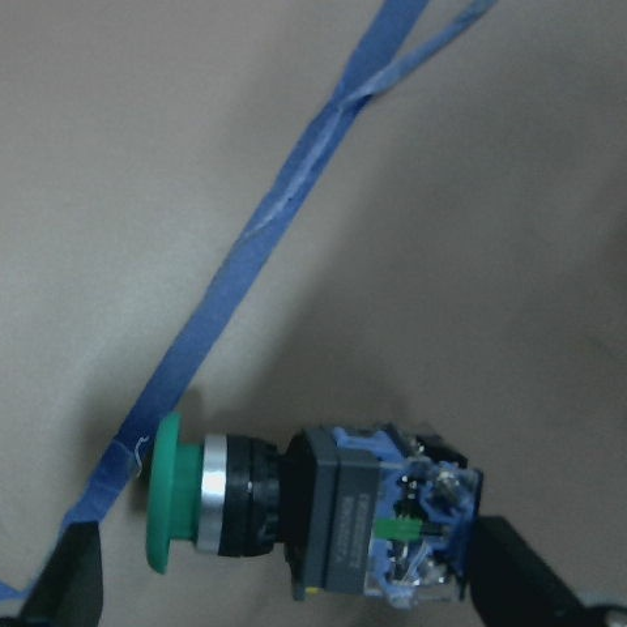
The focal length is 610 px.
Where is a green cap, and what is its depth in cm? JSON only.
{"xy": [179, 463], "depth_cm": 14.6}
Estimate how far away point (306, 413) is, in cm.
16.9
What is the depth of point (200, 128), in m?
0.163
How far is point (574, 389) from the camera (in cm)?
16.7
